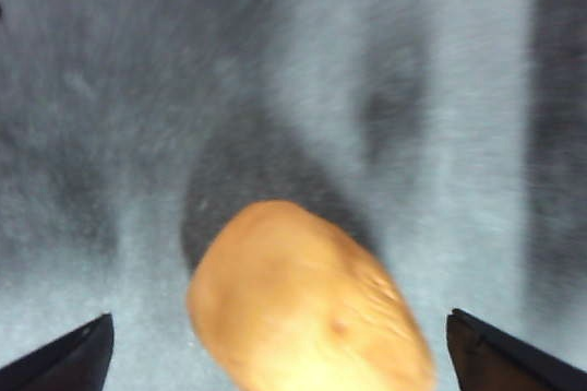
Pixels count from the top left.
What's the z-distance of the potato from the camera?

That's 128 mm.

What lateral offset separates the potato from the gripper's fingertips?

4 mm right, roughly.

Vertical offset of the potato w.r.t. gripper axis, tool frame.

It's 7 mm up.

